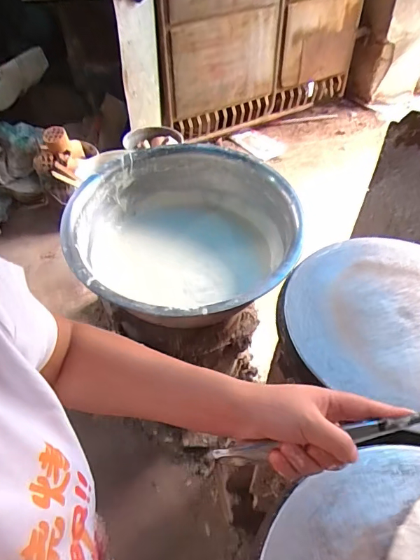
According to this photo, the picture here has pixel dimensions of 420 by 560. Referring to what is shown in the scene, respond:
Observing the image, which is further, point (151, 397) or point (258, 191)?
point (258, 191)

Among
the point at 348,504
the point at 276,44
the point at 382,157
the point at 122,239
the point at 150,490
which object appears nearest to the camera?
the point at 348,504

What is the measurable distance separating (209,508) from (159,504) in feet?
0.555

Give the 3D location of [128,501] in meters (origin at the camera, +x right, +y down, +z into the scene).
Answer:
(-0.265, 0.719, 1.394)

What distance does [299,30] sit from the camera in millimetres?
2357

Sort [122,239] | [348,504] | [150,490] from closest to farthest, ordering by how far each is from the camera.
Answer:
1. [348,504]
2. [122,239]
3. [150,490]

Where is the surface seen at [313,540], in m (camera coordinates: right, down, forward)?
(0.113, 0.284, 0.468)

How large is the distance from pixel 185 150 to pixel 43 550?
1115 millimetres

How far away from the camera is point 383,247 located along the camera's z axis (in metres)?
0.789

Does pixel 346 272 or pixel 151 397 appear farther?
pixel 346 272

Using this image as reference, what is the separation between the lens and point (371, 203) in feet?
3.883

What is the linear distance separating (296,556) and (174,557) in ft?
3.166

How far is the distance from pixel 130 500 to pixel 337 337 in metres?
1.069

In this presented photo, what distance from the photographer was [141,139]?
2.575 meters

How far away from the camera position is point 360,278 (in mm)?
735

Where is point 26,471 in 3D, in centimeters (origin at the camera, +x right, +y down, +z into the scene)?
(-12.2, 12.7, 28.6)

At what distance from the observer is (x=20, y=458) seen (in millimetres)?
282

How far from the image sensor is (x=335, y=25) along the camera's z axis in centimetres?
242.0

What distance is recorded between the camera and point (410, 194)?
3.608ft

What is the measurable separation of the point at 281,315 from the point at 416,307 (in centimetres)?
21.6

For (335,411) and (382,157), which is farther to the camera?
(382,157)

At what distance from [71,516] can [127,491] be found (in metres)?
1.233

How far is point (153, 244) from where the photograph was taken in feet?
3.982
